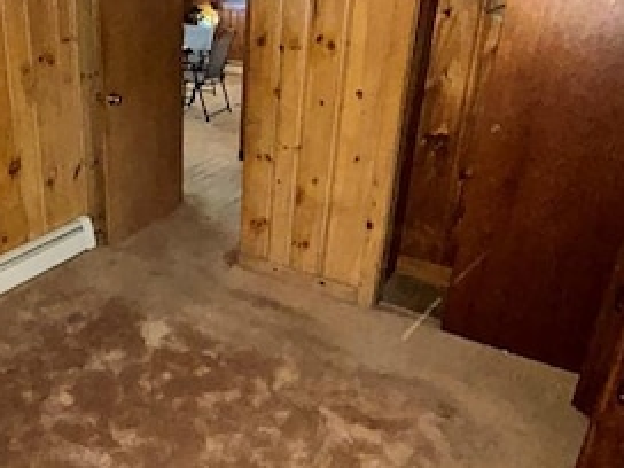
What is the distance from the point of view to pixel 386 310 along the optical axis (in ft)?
10.3

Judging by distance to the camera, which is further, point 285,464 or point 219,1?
point 219,1

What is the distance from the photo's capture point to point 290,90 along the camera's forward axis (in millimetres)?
2897

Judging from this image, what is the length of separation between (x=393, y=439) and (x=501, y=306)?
905mm

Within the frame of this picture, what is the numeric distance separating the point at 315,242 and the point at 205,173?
75.3 inches

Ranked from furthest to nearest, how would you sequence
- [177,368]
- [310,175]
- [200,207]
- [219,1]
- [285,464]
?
[219,1]
[200,207]
[310,175]
[177,368]
[285,464]

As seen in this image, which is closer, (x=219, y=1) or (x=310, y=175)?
(x=310, y=175)

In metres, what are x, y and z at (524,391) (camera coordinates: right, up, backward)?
(0.81, -0.63, -2.66)

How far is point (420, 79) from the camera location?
3038 mm

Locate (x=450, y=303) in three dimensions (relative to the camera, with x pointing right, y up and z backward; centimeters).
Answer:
(60, -31, -294)

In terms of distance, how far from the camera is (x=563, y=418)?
253cm

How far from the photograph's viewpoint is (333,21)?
2.71 metres

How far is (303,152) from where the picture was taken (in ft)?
9.84

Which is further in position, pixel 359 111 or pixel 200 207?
pixel 200 207

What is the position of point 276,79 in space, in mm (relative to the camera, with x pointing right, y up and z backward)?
(-204, 779, -2894)

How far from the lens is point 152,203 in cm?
374

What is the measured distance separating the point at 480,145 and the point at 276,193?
1020 millimetres

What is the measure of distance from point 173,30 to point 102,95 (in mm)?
698

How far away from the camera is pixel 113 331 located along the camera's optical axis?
2623mm

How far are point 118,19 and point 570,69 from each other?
2187 mm

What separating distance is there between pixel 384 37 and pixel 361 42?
0.10m

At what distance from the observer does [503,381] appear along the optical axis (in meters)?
2.70

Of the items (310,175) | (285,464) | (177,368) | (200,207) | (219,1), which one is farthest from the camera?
(219,1)
